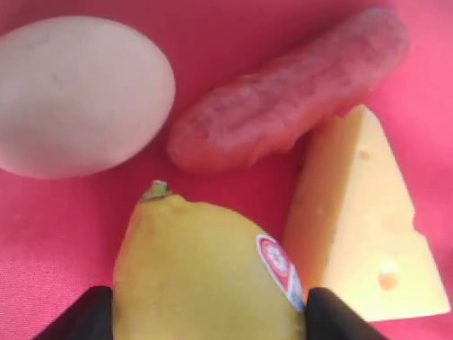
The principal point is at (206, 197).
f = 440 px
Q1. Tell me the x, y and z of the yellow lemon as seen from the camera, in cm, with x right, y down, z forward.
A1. 0.0, 2.7, 10.0

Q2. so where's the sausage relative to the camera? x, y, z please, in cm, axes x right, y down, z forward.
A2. 2.5, -3.3, 13.6

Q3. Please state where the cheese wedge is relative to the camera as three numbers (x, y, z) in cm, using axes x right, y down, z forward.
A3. 4.9, 0.9, 13.6

